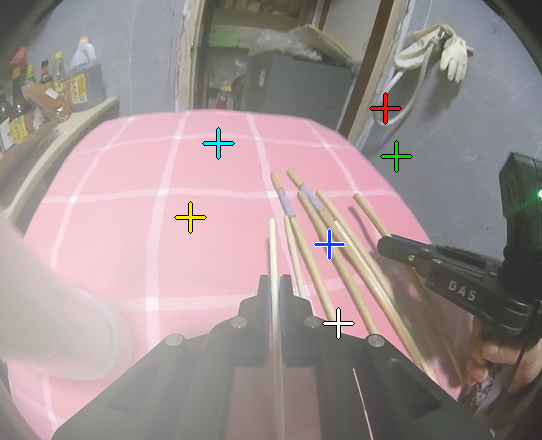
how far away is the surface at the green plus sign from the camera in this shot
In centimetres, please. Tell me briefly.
Depth: 73.2 centimetres.
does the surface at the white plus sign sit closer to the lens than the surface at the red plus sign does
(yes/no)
Yes.
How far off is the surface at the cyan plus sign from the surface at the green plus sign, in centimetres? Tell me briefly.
~79.9 centimetres
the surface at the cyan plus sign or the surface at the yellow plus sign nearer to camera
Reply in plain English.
The surface at the yellow plus sign, by the look of it.
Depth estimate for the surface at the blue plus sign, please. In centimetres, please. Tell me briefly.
17.4 centimetres.
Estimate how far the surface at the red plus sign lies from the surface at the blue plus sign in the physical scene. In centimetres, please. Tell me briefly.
Looks like 83.3 centimetres.
